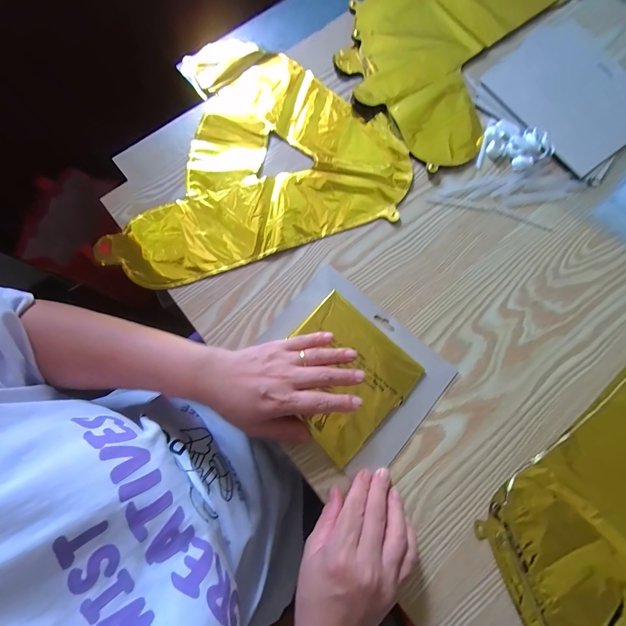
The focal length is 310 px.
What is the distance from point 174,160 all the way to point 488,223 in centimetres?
41.4

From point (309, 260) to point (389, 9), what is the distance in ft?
1.399

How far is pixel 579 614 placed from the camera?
0.290 meters

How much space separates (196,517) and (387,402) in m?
0.202

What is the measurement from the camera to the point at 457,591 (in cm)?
29.7

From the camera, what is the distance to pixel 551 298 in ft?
1.204

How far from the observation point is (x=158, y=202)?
0.389 m

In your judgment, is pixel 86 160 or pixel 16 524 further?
pixel 86 160

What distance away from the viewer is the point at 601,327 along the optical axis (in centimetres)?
36.1

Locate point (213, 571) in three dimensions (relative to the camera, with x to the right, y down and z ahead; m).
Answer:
(-0.069, 0.178, 0.210)

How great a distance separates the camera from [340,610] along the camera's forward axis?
0.779ft

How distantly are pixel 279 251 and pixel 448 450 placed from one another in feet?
0.965

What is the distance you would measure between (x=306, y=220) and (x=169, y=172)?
0.191 m

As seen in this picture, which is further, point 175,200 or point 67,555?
point 175,200

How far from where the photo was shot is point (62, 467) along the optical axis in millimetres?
181

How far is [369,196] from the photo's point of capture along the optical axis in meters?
0.393

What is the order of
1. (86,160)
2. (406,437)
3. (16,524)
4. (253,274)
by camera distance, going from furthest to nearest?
(86,160), (253,274), (406,437), (16,524)

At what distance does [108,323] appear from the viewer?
0.306m

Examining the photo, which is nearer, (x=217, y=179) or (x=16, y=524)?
(x=16, y=524)

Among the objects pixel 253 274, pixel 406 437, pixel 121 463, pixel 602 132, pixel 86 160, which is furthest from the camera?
pixel 86 160

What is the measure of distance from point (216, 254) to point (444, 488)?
363mm

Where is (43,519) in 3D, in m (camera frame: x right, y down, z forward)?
(-0.141, 0.108, 0.160)

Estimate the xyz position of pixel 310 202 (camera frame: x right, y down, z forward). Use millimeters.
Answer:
(-3, -141, 389)
